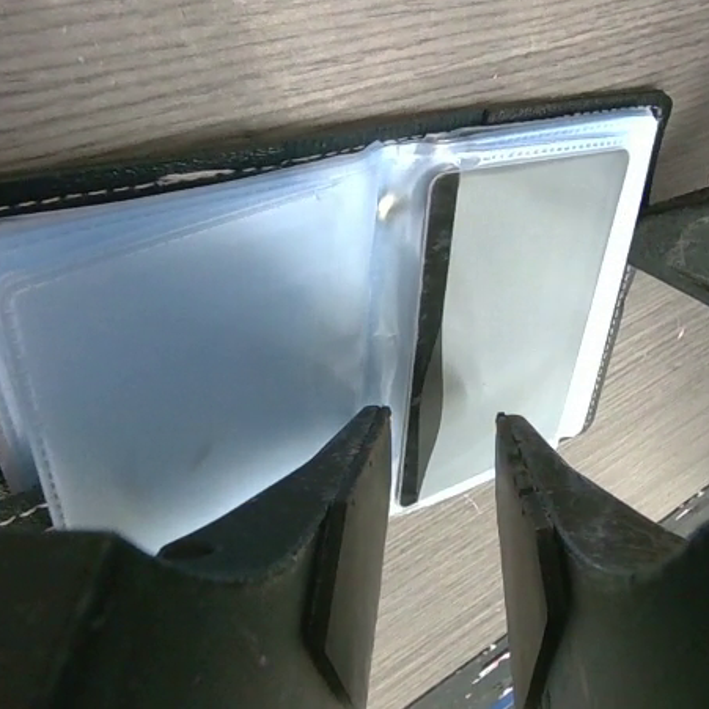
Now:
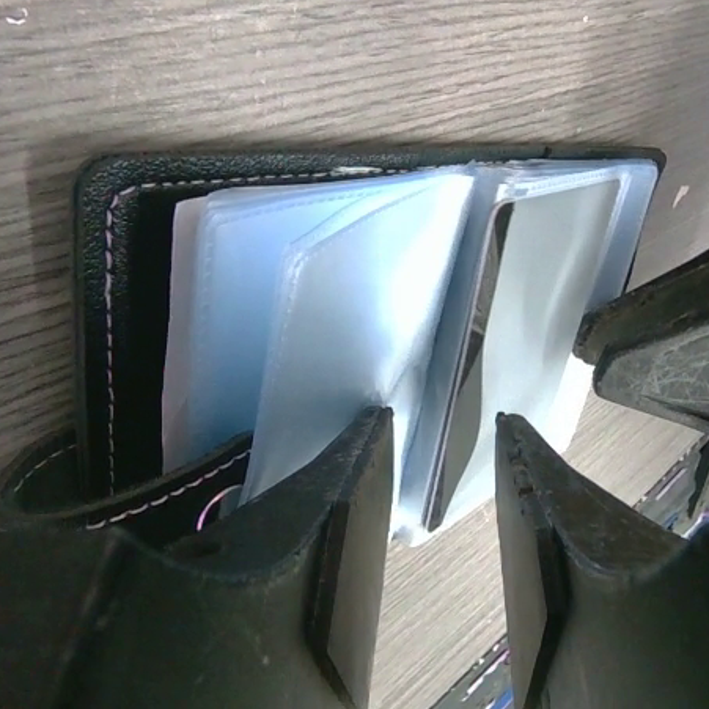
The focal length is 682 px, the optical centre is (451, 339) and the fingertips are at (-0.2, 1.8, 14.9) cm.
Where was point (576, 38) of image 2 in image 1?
out of view
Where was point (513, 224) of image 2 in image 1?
[461, 206]
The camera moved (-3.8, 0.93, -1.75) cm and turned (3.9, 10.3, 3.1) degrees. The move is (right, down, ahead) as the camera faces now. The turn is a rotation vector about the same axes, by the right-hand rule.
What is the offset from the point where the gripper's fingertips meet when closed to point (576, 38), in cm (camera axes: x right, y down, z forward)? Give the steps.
Same point in image 1: out of view, so can't triangulate
Estimated depth ≈ 14.7 cm
Right of the camera = (x − centre x) × depth / focal length = (576 − 451) × 14.7 / 682 = 2.7 cm
Down from the camera = (y − centre y) × depth / focal length = (38 − 339) × 14.7 / 682 = -6.5 cm
Offset = (right, down, depth) − fingertips = (2.7, -6.5, 14.7) − (-0.2, 1.8, 14.9) = (2.9, -8.3, -0.2) cm
Between the fingers? no
